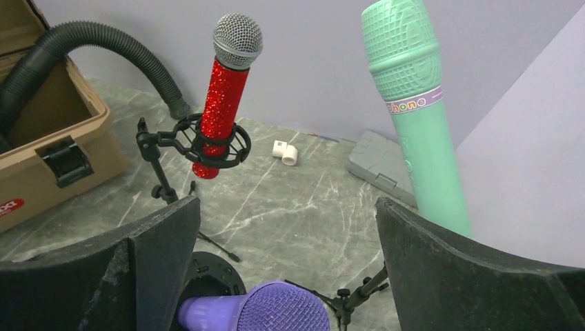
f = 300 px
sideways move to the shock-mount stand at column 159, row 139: 0.161 metres left.
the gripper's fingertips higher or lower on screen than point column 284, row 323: Higher.
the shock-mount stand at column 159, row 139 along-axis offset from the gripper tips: 0.171 metres.
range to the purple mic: 0.155 metres.
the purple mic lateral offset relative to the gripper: 0.004 metres left.
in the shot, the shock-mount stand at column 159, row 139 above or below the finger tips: Above.
